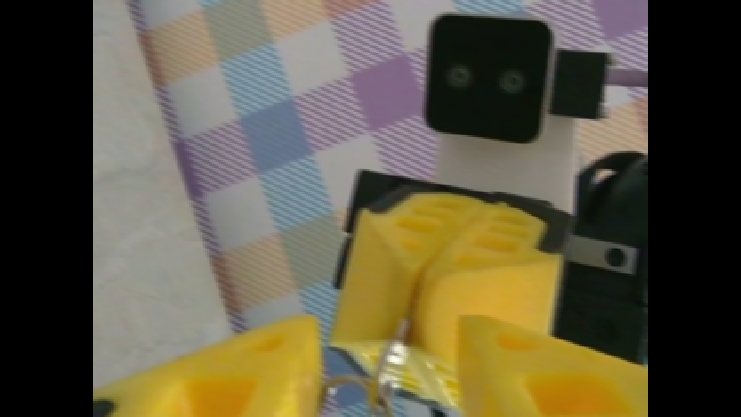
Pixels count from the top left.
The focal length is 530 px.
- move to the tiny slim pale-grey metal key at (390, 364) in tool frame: right: 0.0 inches, then down: 0.2 inches, then back: 0.0 inches
